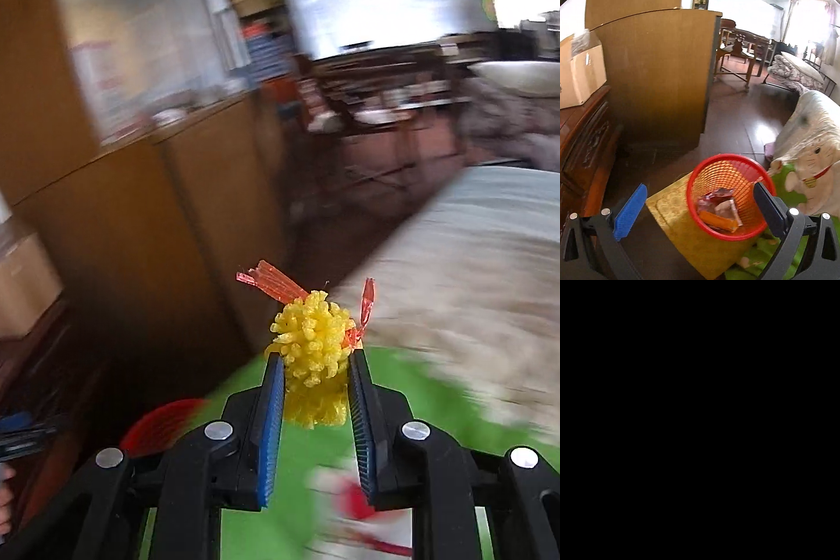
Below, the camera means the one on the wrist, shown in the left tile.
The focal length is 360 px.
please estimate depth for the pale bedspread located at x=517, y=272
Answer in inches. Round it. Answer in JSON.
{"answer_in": 11}
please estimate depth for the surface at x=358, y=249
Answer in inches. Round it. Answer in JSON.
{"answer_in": 56}
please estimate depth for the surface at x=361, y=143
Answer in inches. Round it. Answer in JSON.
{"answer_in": 106}
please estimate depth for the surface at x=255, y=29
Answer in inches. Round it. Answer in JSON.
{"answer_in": 122}
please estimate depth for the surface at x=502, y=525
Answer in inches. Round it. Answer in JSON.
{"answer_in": 2}
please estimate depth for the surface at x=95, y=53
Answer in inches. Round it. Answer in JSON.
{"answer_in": 24}
